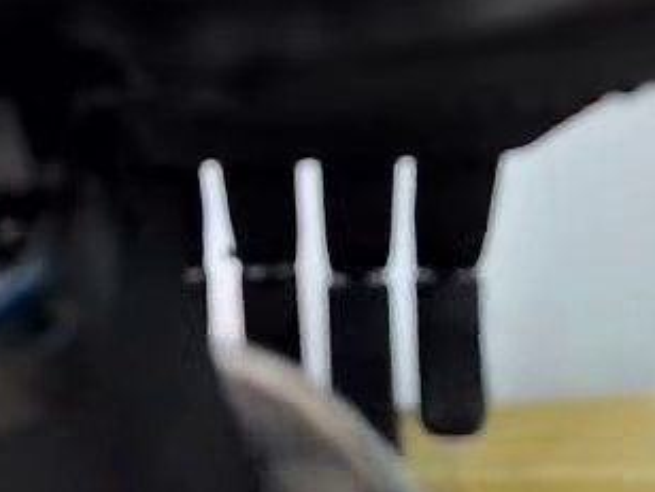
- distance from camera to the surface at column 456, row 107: 2.6 inches.
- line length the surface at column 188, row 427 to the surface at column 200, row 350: 0.3 inches.
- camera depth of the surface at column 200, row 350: 2.9 inches.
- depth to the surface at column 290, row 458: 3.6 inches.
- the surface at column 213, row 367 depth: 3.1 inches.
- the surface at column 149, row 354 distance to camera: 2.7 inches.
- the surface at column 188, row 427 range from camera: 2.8 inches.
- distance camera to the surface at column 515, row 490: 6.1 inches.
